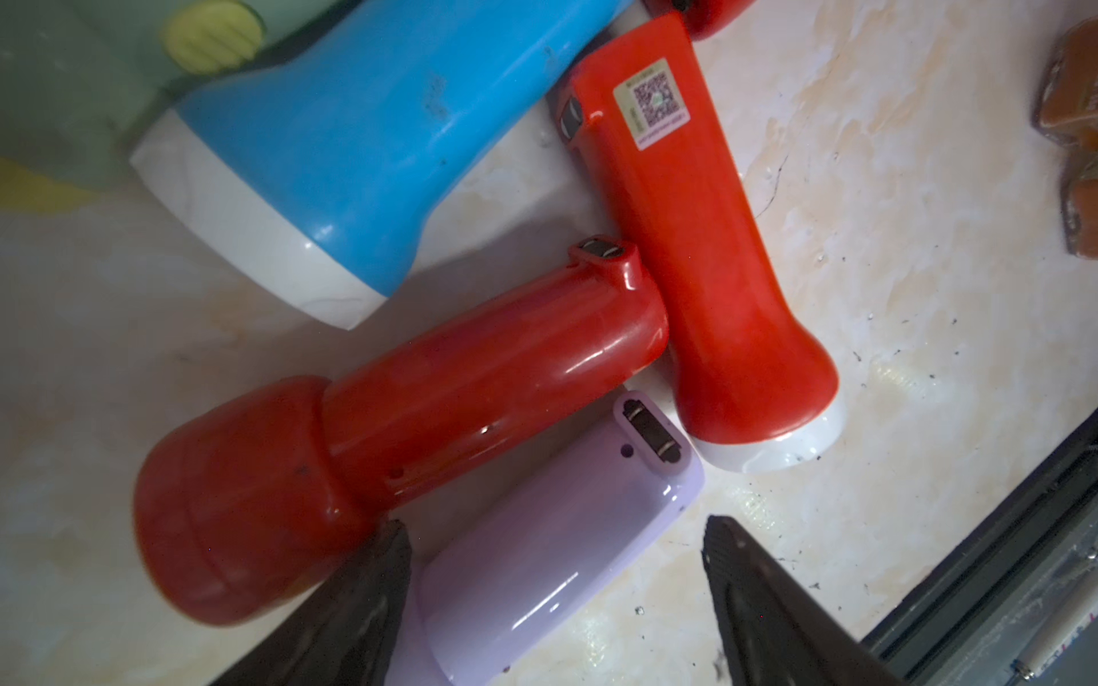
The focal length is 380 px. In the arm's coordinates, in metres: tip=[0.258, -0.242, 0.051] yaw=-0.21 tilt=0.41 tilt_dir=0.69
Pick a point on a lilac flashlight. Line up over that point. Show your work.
Lilac flashlight: pixel (533, 569)
Where the gripper would land: (547, 527)
Offset right in the image ≈ -0.004 m
Offset up in the image ≈ -0.009 m
Image right, in the arm's axes = (cos(yaw), sin(yaw)) = (cos(-0.21), sin(-0.21)) = (0.978, -0.208)
Image up, in the arm's axes = (-sin(yaw), cos(yaw)) = (0.208, 0.978)
Move = offset right * image right + offset up * image up = -0.004 * (0.978, -0.208) + (-0.009) * (0.208, 0.978) = (-0.006, -0.008) m
Goal = tip + move = (0.258, -0.242) + (-0.006, -0.008) = (0.252, -0.250) m
Length of the move = sqrt((-0.006)^2 + (-0.008)^2) = 0.010 m
Lined up already (within 0.02 m)? 0.010 < 0.02, so yes
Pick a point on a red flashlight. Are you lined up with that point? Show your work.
Red flashlight: pixel (333, 452)
Where the gripper would land: (547, 527)
Offset right in the image ≈ -0.048 m
Offset up in the image ≈ 0.028 m
Image right, in the arm's axes = (cos(yaw), sin(yaw)) = (cos(-0.21), sin(-0.21)) = (0.978, -0.208)
Image up, in the arm's axes = (-sin(yaw), cos(yaw)) = (0.208, 0.978)
Move = offset right * image right + offset up * image up = -0.048 * (0.978, -0.208) + 0.028 * (0.208, 0.978) = (-0.041, 0.037) m
Goal = tip + move = (0.258, -0.242) + (-0.041, 0.037) = (0.217, -0.205) m
Length of the move = sqrt((-0.041)^2 + 0.037^2) = 0.055 m
Lined up (within 0.02 m)? 0.055 >= 0.02, so no
